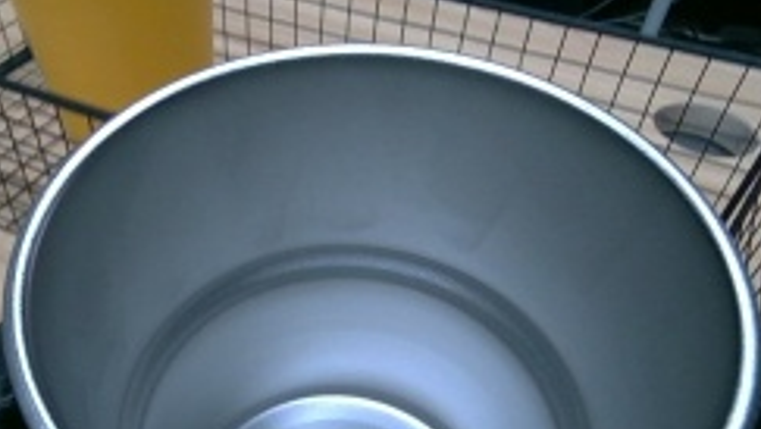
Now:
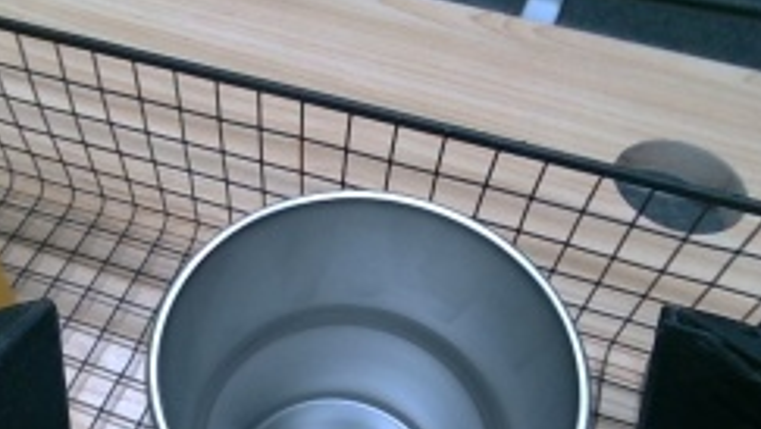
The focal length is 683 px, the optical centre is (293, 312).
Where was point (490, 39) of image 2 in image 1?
[561, 38]
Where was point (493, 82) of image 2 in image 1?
[562, 62]
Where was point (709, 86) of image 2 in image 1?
[733, 77]
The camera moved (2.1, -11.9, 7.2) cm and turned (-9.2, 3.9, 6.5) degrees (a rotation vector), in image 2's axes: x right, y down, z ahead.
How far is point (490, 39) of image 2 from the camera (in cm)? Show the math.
In image 1: (561, 38)
Lens distortion: small
With the camera's turn undone = (561, 38) rotated by (9.2, -3.9, -6.5) degrees = (488, -120)
Shift in y = -120 − 39 = -159 px
Pixels from centre = -120 − 312 = -432 px
Depth = (focal length × move down − pixels from centre × move ahead) / shift = (683 × (-11.9) − (-432) × 7.2) / (-159) = (-8127.7 − (-3110.4)) / (-159) = -5017.3 / (-159) = 31.6 cm
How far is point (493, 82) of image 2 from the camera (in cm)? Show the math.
In image 1: (562, 62)
Lens distortion: small
With the camera's turn undone = (562, 62) rotated by (9.2, -3.9, -6.5) degrees = (491, -92)
Shift in y = -92 − 82 = -174 px
Pixels from centre = -92 − 312 = -404 px
Depth = (focal length × move down − pixels from centre × move ahead) / shift = (683 × (-11.9) − (-404) × 7.2) / (-174) = (-8127.7 − (-2908.8)) / (-174) = -5218.9 / (-174) = 30.0 cm
